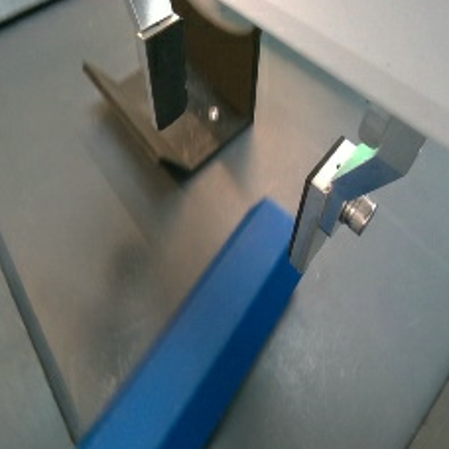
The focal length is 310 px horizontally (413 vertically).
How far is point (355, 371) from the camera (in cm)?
19.5
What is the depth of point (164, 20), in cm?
15.1
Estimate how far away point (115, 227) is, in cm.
24.4
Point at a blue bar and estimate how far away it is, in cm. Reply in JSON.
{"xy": [154, 430], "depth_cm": 14.2}
